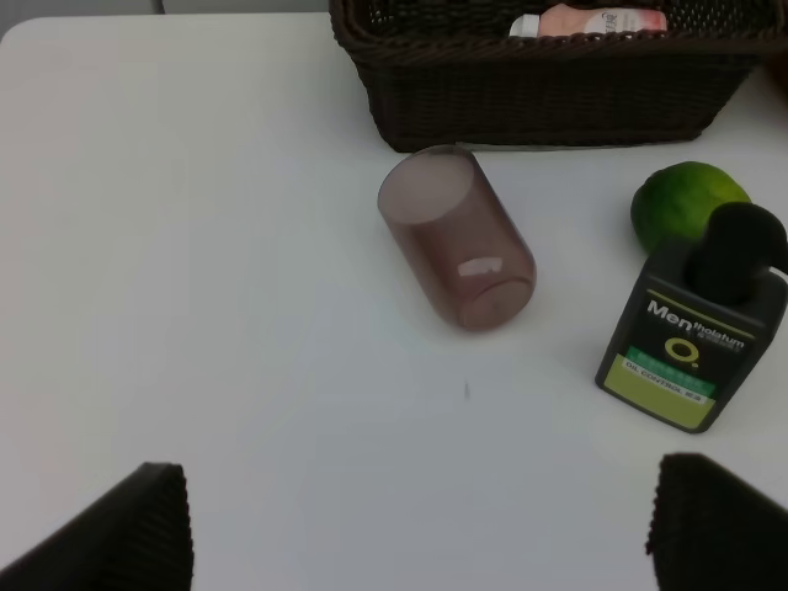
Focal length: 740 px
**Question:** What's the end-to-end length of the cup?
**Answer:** 4.5 inches.

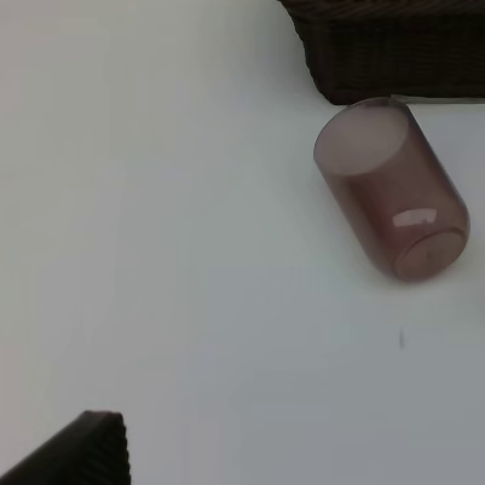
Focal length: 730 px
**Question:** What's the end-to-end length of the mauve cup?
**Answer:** 4.4 inches.

